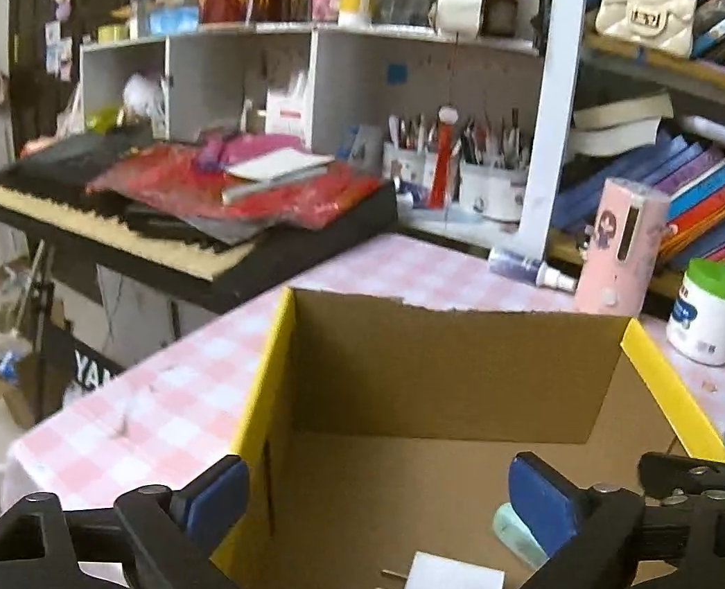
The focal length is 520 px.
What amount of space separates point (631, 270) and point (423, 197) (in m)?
0.411

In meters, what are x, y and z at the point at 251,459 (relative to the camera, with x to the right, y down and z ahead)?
(-0.049, 0.071, 0.214)

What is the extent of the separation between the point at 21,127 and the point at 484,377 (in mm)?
2490

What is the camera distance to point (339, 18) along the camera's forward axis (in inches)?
30.51

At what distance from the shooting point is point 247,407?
0.219 metres

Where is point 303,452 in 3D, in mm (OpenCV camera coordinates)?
(-43, 113, 358)

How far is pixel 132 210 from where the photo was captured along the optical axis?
0.658 m

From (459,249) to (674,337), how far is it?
34.7cm

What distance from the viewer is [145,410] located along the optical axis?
383mm

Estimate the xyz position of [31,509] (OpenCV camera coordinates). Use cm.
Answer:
(-6.4, 3.9, 7.7)

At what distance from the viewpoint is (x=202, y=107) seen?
1.105 metres

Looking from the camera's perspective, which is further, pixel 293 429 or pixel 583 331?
pixel 293 429

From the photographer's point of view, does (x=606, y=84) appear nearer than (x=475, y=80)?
Yes

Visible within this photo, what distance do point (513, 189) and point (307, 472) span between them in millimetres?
649

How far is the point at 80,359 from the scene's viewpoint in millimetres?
1104

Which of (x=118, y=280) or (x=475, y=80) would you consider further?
(x=118, y=280)

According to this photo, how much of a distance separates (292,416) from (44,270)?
1.148m

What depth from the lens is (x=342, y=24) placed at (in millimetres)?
772

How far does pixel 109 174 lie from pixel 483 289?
2.192 feet

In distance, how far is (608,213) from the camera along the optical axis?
1.751 ft

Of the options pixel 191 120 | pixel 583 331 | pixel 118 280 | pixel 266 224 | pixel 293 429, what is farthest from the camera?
pixel 118 280

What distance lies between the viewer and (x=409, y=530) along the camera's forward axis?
30.2 centimetres

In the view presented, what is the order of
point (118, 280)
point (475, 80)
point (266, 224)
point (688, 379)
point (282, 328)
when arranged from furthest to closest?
point (118, 280) → point (475, 80) → point (266, 224) → point (688, 379) → point (282, 328)
